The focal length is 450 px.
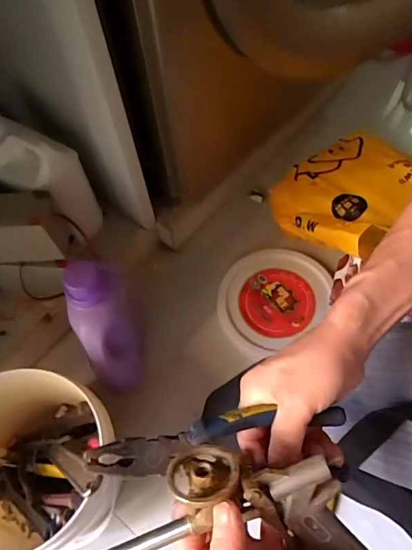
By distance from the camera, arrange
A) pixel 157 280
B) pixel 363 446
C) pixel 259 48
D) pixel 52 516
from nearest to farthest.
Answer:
pixel 363 446
pixel 52 516
pixel 259 48
pixel 157 280

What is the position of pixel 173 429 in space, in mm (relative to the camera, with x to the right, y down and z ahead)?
(-53, 254, 729)

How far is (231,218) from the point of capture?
95.6 centimetres

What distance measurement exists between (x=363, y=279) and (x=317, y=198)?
42.3 centimetres

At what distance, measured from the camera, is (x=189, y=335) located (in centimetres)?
80.4

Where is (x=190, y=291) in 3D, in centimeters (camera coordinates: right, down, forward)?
(-2.9, 3.3, 87.4)

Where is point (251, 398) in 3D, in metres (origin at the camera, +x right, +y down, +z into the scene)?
(0.037, 0.100, 0.355)

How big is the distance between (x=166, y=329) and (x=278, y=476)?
0.52m

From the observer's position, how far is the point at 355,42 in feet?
2.31

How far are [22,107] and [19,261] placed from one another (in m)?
0.30

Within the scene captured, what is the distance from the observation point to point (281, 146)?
41.98 inches

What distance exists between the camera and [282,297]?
0.83m

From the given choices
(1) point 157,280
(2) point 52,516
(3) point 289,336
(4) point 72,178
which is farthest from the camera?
(1) point 157,280

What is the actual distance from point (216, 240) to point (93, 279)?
376 millimetres

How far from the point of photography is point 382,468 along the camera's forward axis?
0.44 meters

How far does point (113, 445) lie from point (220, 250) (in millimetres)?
630

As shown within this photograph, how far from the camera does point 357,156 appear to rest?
31.44 inches

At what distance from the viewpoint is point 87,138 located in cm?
73.7

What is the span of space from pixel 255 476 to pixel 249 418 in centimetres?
5.2

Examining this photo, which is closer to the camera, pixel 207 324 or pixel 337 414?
pixel 337 414

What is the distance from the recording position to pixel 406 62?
1182mm

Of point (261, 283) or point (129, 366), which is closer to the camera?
point (129, 366)

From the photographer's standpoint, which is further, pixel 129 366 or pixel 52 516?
pixel 129 366
